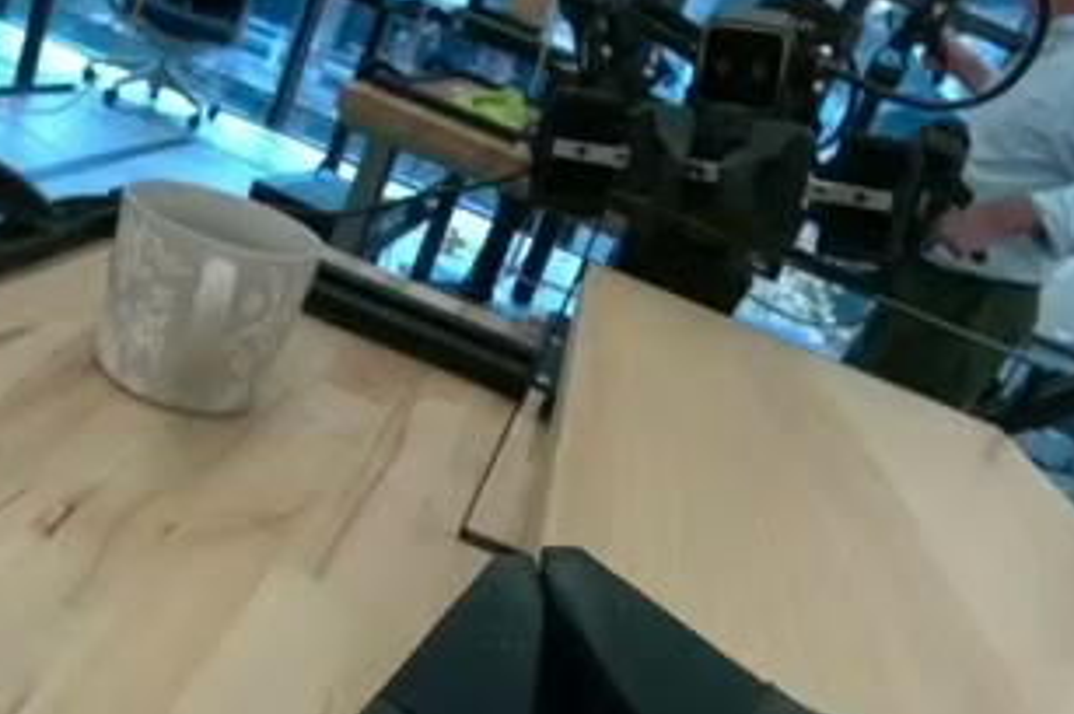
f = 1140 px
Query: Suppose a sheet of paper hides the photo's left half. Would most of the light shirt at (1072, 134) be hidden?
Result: no
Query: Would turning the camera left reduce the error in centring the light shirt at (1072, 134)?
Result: no
